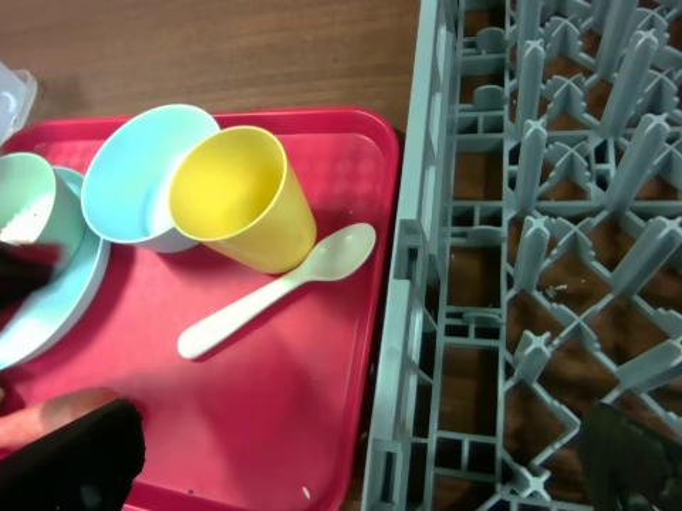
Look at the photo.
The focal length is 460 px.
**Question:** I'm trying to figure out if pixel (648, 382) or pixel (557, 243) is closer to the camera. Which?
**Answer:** Pixel (648, 382).

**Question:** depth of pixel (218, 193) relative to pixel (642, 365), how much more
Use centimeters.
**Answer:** Approximately 10.4cm.

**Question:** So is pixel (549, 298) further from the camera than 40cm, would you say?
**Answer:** Nope.

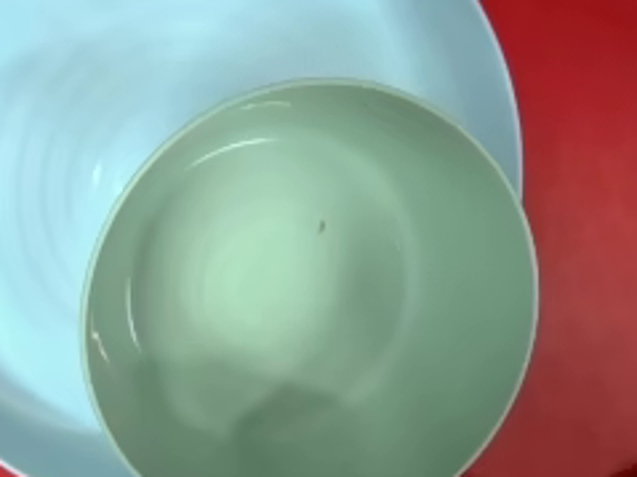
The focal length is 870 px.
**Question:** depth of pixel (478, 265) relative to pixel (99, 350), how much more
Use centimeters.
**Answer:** Approximately 3.3cm.

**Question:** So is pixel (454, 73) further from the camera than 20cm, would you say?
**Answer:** Yep.

